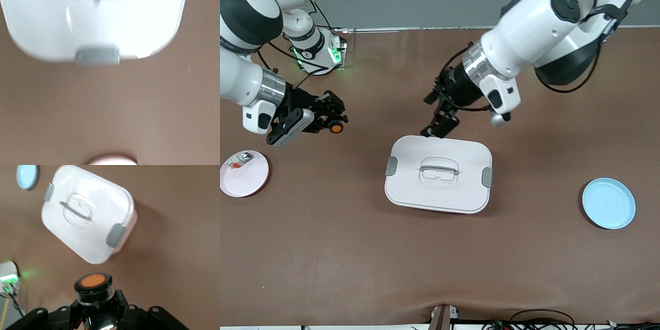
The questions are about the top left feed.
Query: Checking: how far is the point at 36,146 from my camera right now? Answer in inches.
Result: Estimated at 32.6 in.
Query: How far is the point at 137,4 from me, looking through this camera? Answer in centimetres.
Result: Somewhere near 40.4 cm.
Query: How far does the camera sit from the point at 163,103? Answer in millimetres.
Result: That's 765 mm.
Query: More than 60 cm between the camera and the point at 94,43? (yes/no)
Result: No.
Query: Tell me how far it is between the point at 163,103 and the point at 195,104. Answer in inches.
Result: That's roughly 3.4 in.
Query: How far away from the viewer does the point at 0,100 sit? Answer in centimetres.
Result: The camera is 70.2 cm from the point at 0,100.
